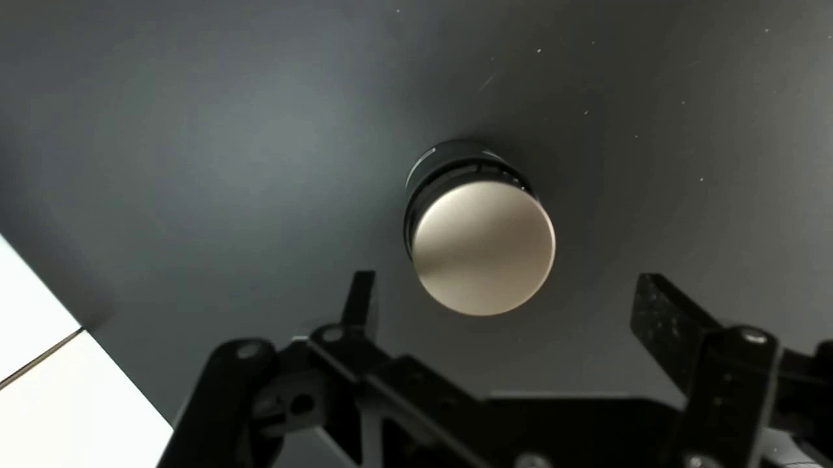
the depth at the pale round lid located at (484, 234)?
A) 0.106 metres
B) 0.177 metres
B) 0.177 metres
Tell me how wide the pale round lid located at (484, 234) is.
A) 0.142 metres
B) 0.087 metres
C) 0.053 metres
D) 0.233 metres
C) 0.053 metres
